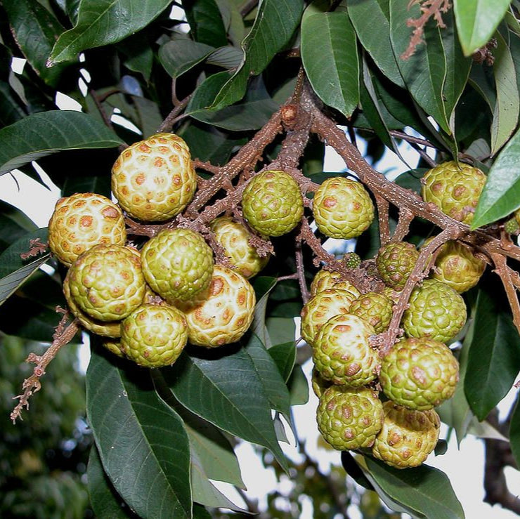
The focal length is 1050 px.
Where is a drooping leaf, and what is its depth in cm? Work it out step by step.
Position in the image: (226, 394)
Edge pixels: (180, 356), (285, 460)
Size in the image = √((285 - 180)² + (460 - 356)²) = 148 px
Real size ≈ 4.9 cm
Distance = focal length × real size / size in the image = 1050 × 4.9 / 148 = 34.8 cm
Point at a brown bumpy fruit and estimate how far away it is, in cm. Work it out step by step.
Position in the image: (154, 178)
Edge pixels: (131, 215), (180, 137)
Size in the image = √((180 - 131)² + (215 - 137)²) = 92 px
Real size ≈ 2.8 cm
Distance = focal length × real size / size in the image = 1050 × 2.8 / 92 = 32.0 cm
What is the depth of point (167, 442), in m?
0.342
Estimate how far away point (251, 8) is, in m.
0.447
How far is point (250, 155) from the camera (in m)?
0.350
